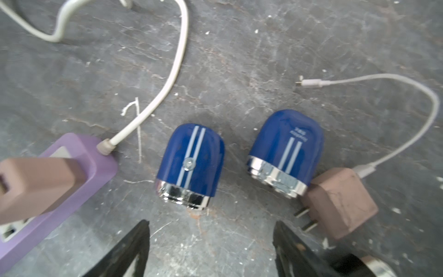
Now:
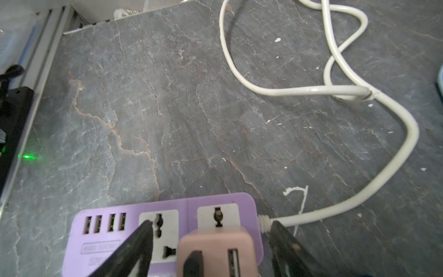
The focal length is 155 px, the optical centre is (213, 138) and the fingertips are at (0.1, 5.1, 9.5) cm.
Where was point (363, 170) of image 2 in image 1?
[170, 59]
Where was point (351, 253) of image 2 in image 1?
[178, 123]
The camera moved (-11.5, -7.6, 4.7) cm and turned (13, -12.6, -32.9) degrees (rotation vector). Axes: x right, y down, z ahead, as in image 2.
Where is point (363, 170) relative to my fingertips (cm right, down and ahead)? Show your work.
Same point in image 1: (170, 59)
Lens distortion: small
Without the rotation = (170, 59) rotated by (-13, 12.6, 32.9) degrees = (241, 98)
Shift in x = 241 - 363 = -122 px
Pixels from centre = 241 - 213 = 28 px
Depth = (focal length × move right - pixels from centre × move ahead) / shift = (155 × (-11.5) - 28 × 4.7) / (-122) = (-1782.5 - 131.6) / (-122) = -1914.1 / (-122) = 15.7 cm
Right of the camera ≈ 15.2 cm
Down from the camera ≈ 3.0 cm
Offset = (right, down, depth) - fingertips = (15.2, 3.0, 15.7) - (0.1, 5.1, 9.5) = (15.1, -2.1, 6.2) cm
Would closing now pinch that exact spot? no
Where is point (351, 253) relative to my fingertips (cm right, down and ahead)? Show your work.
Same point in image 1: (178, 123)
Lens distortion: small
Without the rotation = (178, 123) rotated by (-13, 12.6, 32.9) degrees = (215, 150)
Shift in x = 215 - 351 = -136 px
Pixels from centre = 215 - 213 = 2 px
Depth = (focal length × move right - pixels from centre × move ahead) / shift = (155 × (-11.5) - 2 × 4.7) / (-136) = (-1782.5 - 9.4) / (-136) = -1791.9 / (-136) = 13.2 cm
Right of the camera ≈ 11.8 cm
Down from the camera ≈ 9.1 cm
Offset = (right, down, depth) - fingertips = (11.8, 9.1, 13.2) - (0.1, 5.1, 9.5) = (11.7, 4.0, 3.7) cm
Would closing now pinch that exact spot? no
